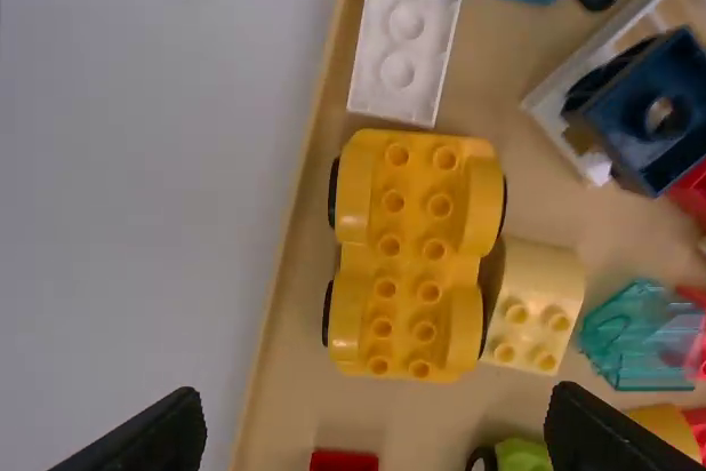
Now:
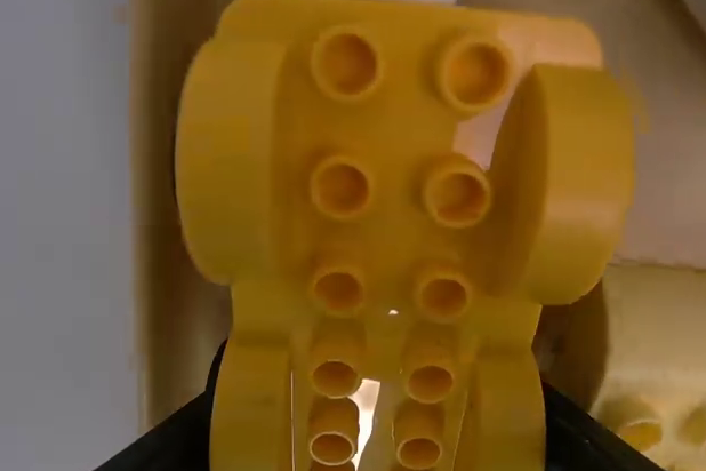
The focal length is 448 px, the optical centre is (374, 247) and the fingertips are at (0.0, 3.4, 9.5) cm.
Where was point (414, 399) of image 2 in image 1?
[422, 301]
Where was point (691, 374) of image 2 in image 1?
[539, 289]
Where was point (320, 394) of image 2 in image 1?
[379, 298]
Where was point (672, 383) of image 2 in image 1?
[530, 293]
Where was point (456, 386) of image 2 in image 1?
[441, 295]
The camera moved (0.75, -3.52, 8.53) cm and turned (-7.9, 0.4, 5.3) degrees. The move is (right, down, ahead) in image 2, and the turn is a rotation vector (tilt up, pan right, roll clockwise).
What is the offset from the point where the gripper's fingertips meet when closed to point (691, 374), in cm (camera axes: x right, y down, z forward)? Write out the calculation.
Match in image 1: (539, 289)
Lens distortion: small
With the camera's turn undone = (539, 289) rotated by (7.9, -0.4, -5.3) degrees = (536, 212)
Disparity in y = 212 - 374 = -162 px
Pixels from centre = 212 - 247 = -35 px
Depth = (focal length * move down - pixels from centre * move ahead) / disparity = (448 * (-3.52) - (-35) * 8.53) / (-162) = (-1576.96 - (-298.55)) / (-162) = -1278.41 / (-162) = 7.9 cm
Right of the camera = (x - centre x) * depth / focal length = (691 - 374) * 7.9 / 448 = 5.6 cm
Down from the camera = (y - centre y) * depth / focal length = (374 - 247) * 7.9 / 448 = 2.2 cm
Offset = (right, down, depth) - fingertips = (5.6, 2.2, 7.9) - (0.0, 3.4, 9.5) = (5.6, -1.2, -1.6) cm
Between the fingers? no
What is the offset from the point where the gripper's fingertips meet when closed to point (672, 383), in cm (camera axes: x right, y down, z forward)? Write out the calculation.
Match in image 1: (530, 293)
Lens distortion: small
With the camera's turn undone = (530, 293) rotated by (7.9, -0.4, -5.3) degrees = (527, 217)
Disparity in y = 217 - 383 = -166 px
Pixels from centre = 217 - 247 = -30 px
Depth = (focal length * move down - pixels from centre * move ahead) / disparity = (448 * (-3.52) - (-30) * 8.53) / (-166) = (-1576.96 - (-255.9)) / (-166) = -1321.06 / (-166) = 8.0 cm
Right of the camera = (x - centre x) * depth / focal length = (672 - 374) * 8.0 / 448 = 5.3 cm
Down from the camera = (y - centre y) * depth / focal length = (383 - 247) * 8.0 / 448 = 2.4 cm
Offset = (right, down, depth) - fingertips = (5.3, 2.4, 8.0) - (0.0, 3.4, 9.5) = (5.3, -1.0, -1.5) cm
Between the fingers? no
